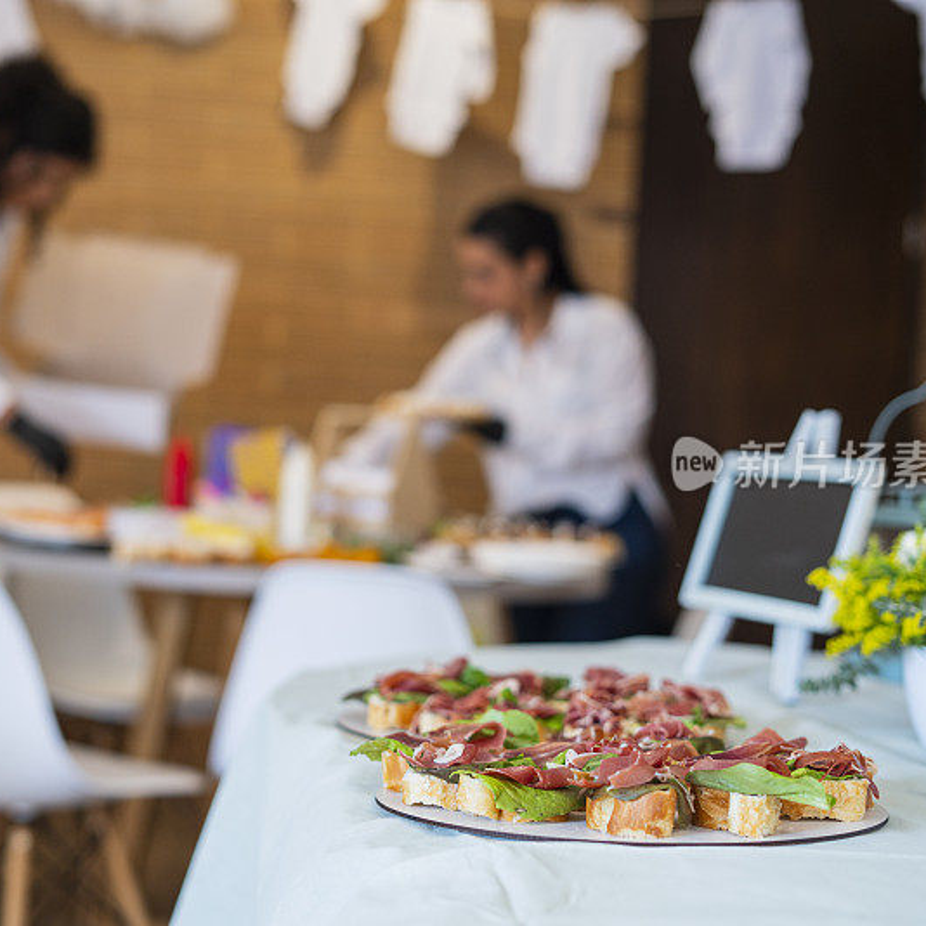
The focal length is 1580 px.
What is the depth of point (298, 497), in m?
2.91
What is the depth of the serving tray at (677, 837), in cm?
80.4
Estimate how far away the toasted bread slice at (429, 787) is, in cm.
84.7
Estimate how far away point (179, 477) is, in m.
3.17
